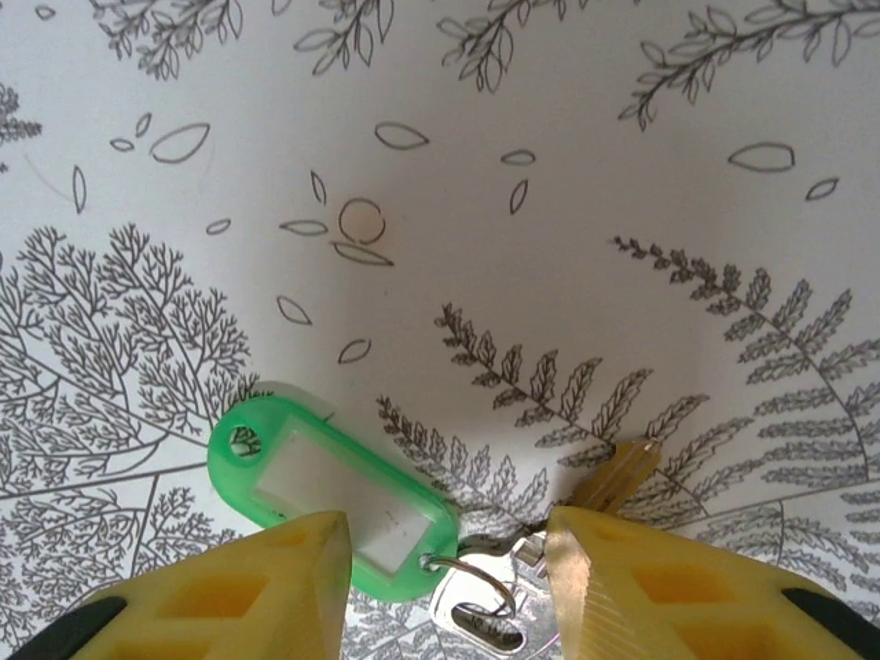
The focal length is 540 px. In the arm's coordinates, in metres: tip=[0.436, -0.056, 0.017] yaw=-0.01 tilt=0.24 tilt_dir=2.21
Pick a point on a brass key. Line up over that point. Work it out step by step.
Brass key: pixel (616, 470)
Going straight down, the gripper lands at: (453, 521)
Gap right in the picture: about 0.028 m
Gap up in the picture: about 0.012 m
Picture right, in the arm's axes = (cos(yaw), sin(yaw)) = (cos(-0.01), sin(-0.01)) = (1.000, -0.010)
Picture up, in the arm's axes = (-sin(yaw), cos(yaw)) = (0.010, 1.000)
Move = gap right * picture right + gap up * picture up = 0.028 * (1.000, -0.010) + 0.012 * (0.010, 1.000) = (0.028, 0.012) m
Goal = tip + move = (0.436, -0.056) + (0.028, 0.012) = (0.464, -0.044) m
Length of the move = sqrt(0.028^2 + 0.012^2) = 0.030 m
Lined up to begin with (within 0.02 m)? 0.030 >= 0.02, so no
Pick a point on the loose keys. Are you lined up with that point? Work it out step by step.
Loose keys: pixel (481, 619)
Going straight down, the gripper lands at: (453, 521)
Gap right in the picture: about 0.005 m
Gap up in the picture: about -0.022 m
Picture right, in the arm's axes = (cos(yaw), sin(yaw)) = (cos(-0.01), sin(-0.01)) = (1.000, -0.010)
Picture up, in the arm's axes = (-sin(yaw), cos(yaw)) = (0.010, 1.000)
Move = gap right * picture right + gap up * picture up = 0.005 * (1.000, -0.010) + (-0.022) * (0.010, 1.000) = (0.005, -0.022) m
Goal = tip + move = (0.436, -0.056) + (0.005, -0.022) = (0.441, -0.078) m
Length of the move = sqrt(0.005^2 + (-0.022)^2) = 0.023 m
Lined up (within 0.02 m)? 0.023 >= 0.02, so no
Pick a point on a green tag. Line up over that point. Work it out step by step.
Green tag: pixel (330, 481)
Going straight down, the gripper lands at: (453, 521)
Gap right in the picture: about -0.023 m
Gap up in the picture: about 0.007 m
Picture right, in the arm's axes = (cos(yaw), sin(yaw)) = (cos(-0.01), sin(-0.01)) = (1.000, -0.010)
Picture up, in the arm's axes = (-sin(yaw), cos(yaw)) = (0.010, 1.000)
Move = gap right * picture right + gap up * picture up = -0.023 * (1.000, -0.010) + 0.007 * (0.010, 1.000) = (-0.023, 0.007) m
Goal = tip + move = (0.436, -0.056) + (-0.023, 0.007) = (0.413, -0.049) m
Length of the move = sqrt((-0.023)^2 + 0.007^2) = 0.024 m
Lined up to begin with (within 0.02 m)? 0.024 >= 0.02, so no
